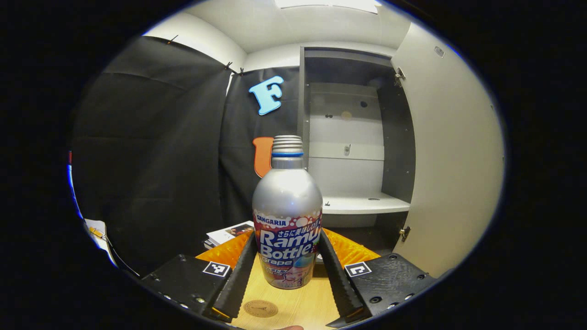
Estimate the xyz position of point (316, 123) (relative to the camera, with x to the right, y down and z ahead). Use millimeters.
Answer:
(101, -209, 585)

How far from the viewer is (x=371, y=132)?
542 millimetres

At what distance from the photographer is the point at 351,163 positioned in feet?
1.841

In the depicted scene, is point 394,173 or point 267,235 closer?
point 267,235

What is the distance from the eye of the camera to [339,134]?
0.568 metres

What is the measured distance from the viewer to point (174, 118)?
0.543m

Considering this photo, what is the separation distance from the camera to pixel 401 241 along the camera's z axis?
0.271m

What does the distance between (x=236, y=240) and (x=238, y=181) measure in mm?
769

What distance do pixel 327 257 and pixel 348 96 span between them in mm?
675

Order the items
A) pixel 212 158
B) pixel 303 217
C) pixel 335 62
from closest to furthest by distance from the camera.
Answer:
pixel 303 217, pixel 335 62, pixel 212 158

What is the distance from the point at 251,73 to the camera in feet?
2.884

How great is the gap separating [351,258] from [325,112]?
609 millimetres

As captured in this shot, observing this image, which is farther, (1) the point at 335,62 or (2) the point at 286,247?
(1) the point at 335,62

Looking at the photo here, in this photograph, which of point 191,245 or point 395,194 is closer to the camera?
point 395,194

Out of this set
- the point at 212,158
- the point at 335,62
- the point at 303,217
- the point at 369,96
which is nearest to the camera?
the point at 303,217

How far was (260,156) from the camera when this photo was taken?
81.3cm

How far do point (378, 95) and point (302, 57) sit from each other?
0.396 meters

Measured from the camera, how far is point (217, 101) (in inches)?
30.65

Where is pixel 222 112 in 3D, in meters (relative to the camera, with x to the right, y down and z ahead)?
(-0.464, -0.404, 0.829)

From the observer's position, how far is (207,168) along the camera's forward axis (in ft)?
2.507

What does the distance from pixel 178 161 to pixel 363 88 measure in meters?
0.997

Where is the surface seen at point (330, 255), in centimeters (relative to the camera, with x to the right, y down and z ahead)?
(2.8, 7.6, 8.8)

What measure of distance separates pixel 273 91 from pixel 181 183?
0.831 metres
